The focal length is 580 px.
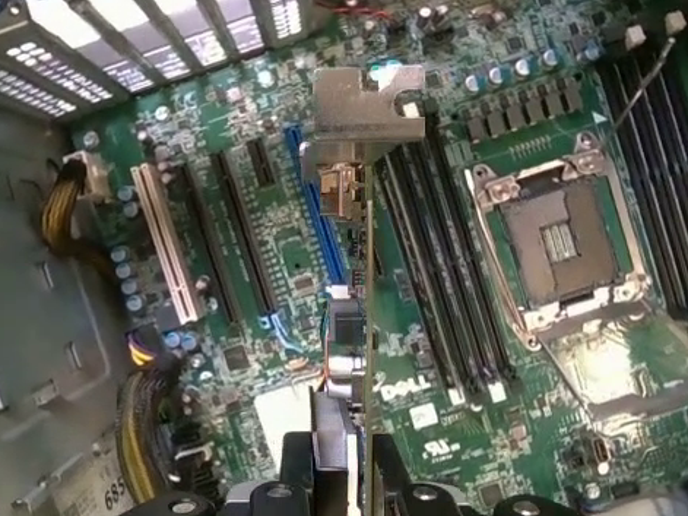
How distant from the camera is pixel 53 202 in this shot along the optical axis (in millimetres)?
236

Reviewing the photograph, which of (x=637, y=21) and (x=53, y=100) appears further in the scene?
(x=637, y=21)

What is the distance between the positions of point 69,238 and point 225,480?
0.15 m

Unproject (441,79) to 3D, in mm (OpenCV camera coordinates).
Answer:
(50, -92, 306)

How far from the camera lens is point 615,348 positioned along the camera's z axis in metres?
0.31

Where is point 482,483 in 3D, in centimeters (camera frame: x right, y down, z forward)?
(7.5, 12.2, 31.3)

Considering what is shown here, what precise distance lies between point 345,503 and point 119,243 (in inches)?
8.84

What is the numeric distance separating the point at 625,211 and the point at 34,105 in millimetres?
300

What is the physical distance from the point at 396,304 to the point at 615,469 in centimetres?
14.7

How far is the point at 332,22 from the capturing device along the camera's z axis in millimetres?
304

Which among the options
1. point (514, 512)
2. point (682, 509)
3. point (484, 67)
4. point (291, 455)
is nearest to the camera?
point (514, 512)

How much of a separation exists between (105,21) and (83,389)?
0.16 meters

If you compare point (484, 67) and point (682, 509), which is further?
point (682, 509)

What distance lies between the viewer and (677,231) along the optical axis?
0.31m

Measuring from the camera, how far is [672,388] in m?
0.26

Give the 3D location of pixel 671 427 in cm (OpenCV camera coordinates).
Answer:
(17.3, 9.0, 31.5)

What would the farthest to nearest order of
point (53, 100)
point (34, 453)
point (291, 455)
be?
point (53, 100), point (34, 453), point (291, 455)

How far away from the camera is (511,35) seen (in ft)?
1.01

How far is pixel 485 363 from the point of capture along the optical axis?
30.4cm

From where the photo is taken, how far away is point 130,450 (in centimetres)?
22.3

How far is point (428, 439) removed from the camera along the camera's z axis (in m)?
0.31

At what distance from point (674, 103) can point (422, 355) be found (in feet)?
0.59
